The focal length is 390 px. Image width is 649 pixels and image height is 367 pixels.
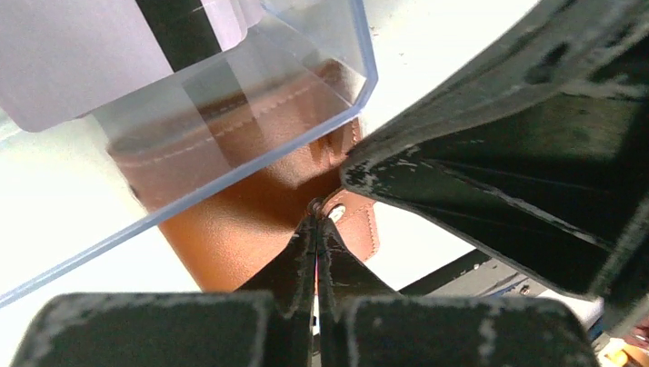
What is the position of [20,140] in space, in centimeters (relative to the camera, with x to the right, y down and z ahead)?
(-8.2, -1.2, 10.3)

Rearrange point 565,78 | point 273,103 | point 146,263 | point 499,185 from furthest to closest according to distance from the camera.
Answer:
1. point 146,263
2. point 273,103
3. point 499,185
4. point 565,78

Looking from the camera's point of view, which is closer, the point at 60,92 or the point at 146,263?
the point at 60,92

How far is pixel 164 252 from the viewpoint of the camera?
0.149m

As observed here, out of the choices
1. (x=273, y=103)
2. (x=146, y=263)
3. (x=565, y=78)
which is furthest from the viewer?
(x=146, y=263)

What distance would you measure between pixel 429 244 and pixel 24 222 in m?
0.201

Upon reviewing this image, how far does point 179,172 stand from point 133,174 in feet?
0.051

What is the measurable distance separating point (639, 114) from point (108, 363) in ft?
0.313

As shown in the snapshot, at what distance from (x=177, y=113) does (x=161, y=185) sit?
0.023 m

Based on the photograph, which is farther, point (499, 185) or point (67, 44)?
point (499, 185)

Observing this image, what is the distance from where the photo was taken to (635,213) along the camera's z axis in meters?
0.079

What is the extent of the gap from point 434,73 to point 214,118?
9.2 cm

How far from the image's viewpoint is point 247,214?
0.140m

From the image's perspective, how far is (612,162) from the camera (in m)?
0.087

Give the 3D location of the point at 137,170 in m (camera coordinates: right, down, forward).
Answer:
(-0.058, -0.004, 0.120)

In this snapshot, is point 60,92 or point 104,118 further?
point 104,118

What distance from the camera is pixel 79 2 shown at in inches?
3.05

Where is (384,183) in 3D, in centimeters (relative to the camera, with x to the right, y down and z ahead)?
(2.0, 0.0, 12.7)

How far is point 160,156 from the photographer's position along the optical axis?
0.119 m

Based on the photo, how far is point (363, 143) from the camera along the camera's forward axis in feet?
0.421

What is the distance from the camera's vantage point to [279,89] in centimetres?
12.8

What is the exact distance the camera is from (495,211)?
113 millimetres

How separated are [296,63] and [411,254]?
15.1 cm
